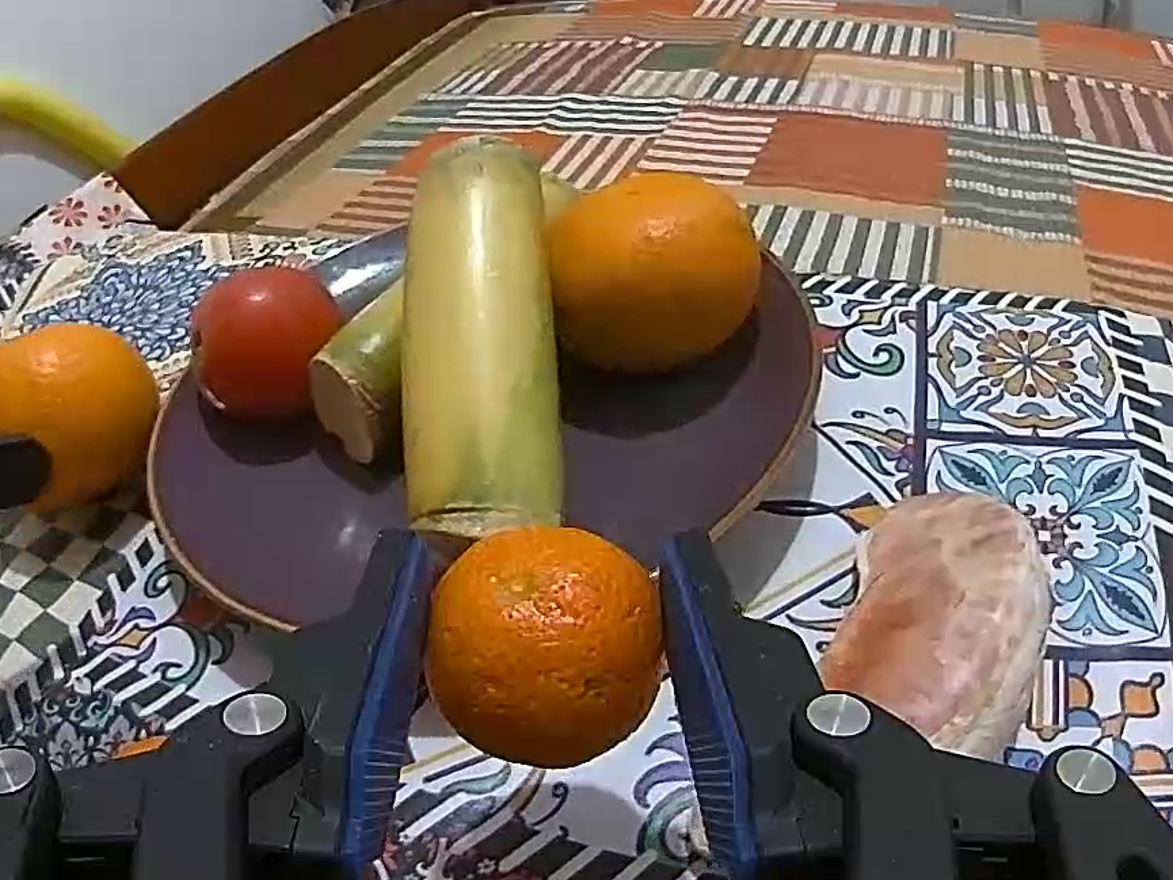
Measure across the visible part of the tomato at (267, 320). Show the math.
Actual size ≈ 4.4 cm
Endpoints: (267, 267), (267, 419)
Size in pixels = 419 − 267 = 152 px
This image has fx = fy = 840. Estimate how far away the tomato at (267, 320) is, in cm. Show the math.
Depth = focal length × actual size / size in pixels = 840 × 4.4 / 152 = 24.3 cm
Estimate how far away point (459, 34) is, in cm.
126.9
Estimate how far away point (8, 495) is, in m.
0.18
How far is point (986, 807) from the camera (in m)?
0.06
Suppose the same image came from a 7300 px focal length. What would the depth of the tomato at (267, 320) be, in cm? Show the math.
Depth = focal length × actual size / size in pixels = 7300 × 4.4 / 152 = 211.3 cm
